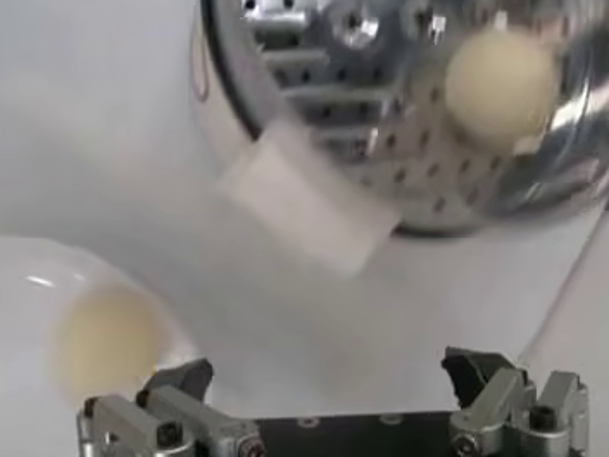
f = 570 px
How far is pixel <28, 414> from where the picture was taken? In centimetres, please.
42.6 centimetres
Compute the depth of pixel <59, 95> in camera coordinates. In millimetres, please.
446 millimetres
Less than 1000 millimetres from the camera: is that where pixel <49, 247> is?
yes
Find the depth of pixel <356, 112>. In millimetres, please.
347 millimetres
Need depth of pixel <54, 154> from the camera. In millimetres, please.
443 millimetres
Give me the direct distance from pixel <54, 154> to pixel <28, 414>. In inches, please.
7.9 inches
